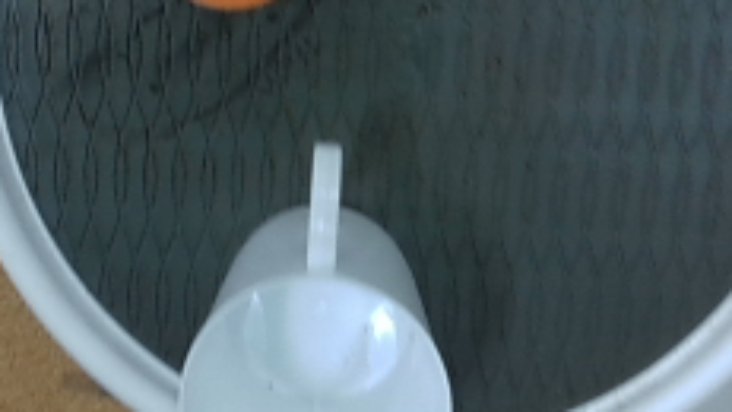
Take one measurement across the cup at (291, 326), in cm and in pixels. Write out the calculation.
True size ~ 5.8 cm
Edge pixels: (204, 326), (426, 326)
Apparent size = 426 - 204 = 222 px
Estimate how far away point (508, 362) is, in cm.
34.0
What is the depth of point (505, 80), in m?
0.322
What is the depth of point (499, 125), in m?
0.325
